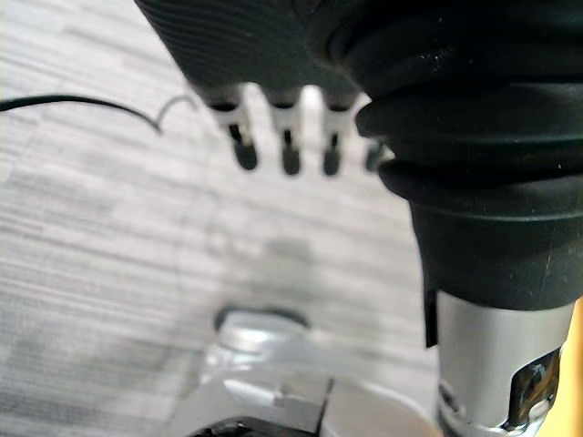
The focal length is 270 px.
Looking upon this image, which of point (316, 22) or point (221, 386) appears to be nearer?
point (316, 22)

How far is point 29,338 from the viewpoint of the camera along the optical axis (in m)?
0.46

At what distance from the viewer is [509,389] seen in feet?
0.23

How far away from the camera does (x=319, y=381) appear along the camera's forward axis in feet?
0.38

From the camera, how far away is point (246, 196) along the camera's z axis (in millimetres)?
607

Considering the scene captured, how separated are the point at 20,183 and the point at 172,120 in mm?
298

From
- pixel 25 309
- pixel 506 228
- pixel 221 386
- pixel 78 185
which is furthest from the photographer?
pixel 78 185

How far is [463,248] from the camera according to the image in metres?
0.06

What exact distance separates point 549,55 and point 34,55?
0.85 meters

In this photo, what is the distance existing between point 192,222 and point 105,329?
0.24 m

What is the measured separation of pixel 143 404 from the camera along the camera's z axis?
482 mm

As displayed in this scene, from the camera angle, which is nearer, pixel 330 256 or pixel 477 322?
pixel 477 322

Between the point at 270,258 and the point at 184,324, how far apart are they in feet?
0.68

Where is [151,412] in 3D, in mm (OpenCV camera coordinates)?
(-260, 325, 483)

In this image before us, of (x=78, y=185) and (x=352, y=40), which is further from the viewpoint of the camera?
(x=78, y=185)

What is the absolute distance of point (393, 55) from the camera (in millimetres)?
58

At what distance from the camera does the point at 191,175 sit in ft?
1.93

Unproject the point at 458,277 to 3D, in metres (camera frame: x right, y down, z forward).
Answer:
(0.039, 0.012, 0.068)

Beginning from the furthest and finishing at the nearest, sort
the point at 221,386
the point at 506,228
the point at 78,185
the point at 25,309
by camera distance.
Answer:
the point at 78,185, the point at 25,309, the point at 221,386, the point at 506,228

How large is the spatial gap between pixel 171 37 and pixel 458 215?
0.303 feet

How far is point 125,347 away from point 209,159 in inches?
15.54

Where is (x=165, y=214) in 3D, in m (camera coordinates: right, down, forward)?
(-0.272, -0.026, 0.557)

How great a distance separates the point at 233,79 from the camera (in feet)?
0.33
